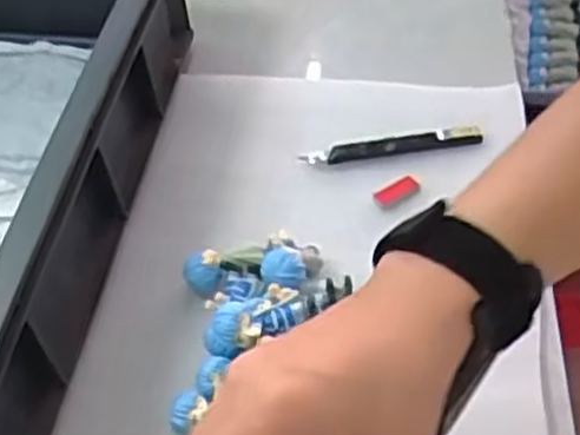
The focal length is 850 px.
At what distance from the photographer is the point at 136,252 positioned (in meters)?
0.60

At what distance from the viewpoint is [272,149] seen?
0.67m

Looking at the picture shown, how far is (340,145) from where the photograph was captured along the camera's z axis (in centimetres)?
65.3

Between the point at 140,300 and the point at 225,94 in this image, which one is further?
the point at 225,94

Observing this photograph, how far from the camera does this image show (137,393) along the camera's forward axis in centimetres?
55.4

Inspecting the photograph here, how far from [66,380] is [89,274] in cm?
7.4

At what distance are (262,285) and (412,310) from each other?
0.25m

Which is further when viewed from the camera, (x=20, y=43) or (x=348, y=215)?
(x=20, y=43)

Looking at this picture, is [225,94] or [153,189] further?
[225,94]

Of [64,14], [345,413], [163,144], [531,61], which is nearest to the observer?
[345,413]

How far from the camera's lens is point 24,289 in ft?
1.57

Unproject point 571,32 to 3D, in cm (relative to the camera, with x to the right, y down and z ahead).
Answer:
(33.1, -21.8, 99.8)

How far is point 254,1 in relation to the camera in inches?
29.72

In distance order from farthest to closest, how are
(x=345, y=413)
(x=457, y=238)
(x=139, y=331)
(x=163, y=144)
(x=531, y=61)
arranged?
(x=531, y=61) > (x=163, y=144) > (x=139, y=331) > (x=457, y=238) > (x=345, y=413)

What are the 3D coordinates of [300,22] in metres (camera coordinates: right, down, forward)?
(0.009, -0.177, 0.767)

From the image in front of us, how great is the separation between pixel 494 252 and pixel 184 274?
0.986 ft

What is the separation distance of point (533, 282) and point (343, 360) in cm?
7.9

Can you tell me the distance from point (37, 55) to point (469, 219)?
0.53 m

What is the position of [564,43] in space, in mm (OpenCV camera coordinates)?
(320, -204, 993)

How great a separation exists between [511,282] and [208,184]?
1.168 feet

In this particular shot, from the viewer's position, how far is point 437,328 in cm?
30.0

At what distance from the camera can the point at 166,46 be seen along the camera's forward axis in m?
0.69

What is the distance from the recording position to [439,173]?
0.64m
